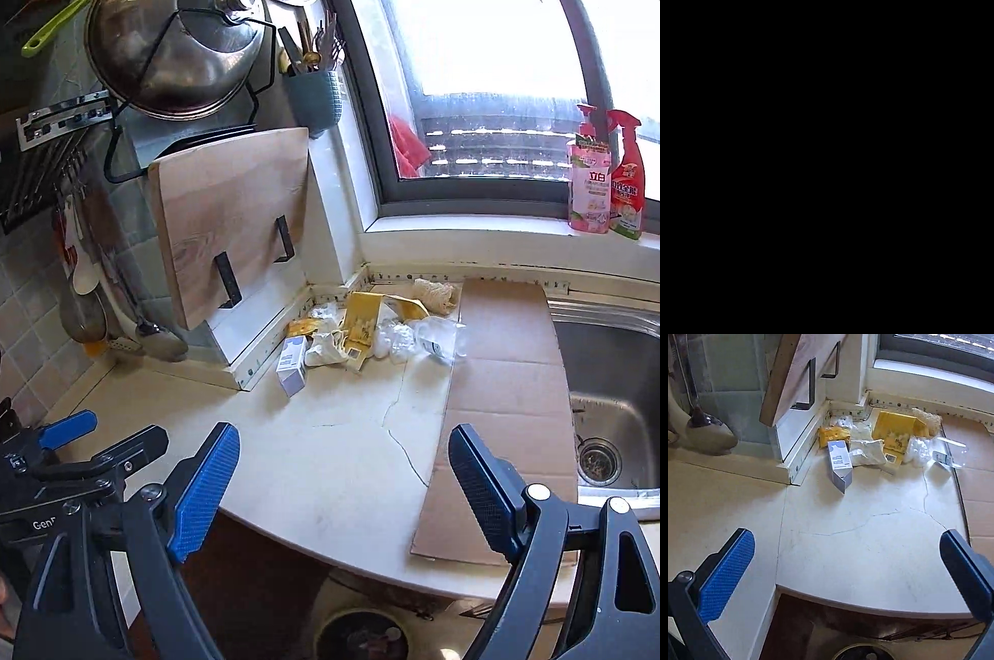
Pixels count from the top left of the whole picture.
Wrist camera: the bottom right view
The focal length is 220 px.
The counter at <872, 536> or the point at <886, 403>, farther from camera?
point at <886, 403>
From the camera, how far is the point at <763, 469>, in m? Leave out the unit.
0.415
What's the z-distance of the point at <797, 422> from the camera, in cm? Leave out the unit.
44.9
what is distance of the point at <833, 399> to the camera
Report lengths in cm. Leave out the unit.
59.8
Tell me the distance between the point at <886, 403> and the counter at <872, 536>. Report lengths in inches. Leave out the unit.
19.6
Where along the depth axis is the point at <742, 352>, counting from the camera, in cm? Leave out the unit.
26.7
